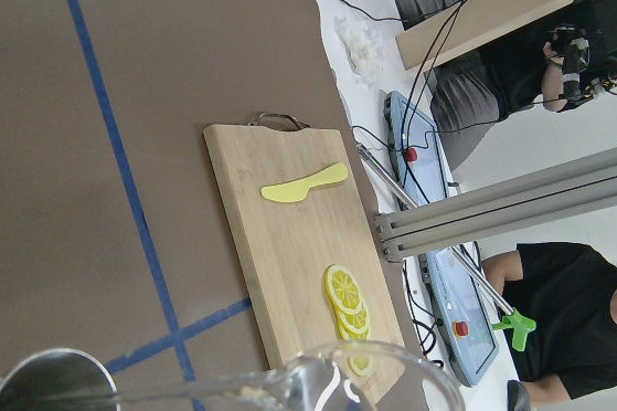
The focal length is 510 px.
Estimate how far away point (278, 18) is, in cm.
66.5
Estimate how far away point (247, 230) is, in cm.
48.1
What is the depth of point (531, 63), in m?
1.491
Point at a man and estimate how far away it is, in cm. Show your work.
Pixel: (592, 313)
Opposite edges: (568, 243), (611, 387)
Span in the image = √((611 − 568)² + (387 − 243)²) = 150 px
Physical span ≈ 45.1 cm
Depth = focal length × physical span / span in the image = 510 × 45.1 / 150 = 153.3 cm
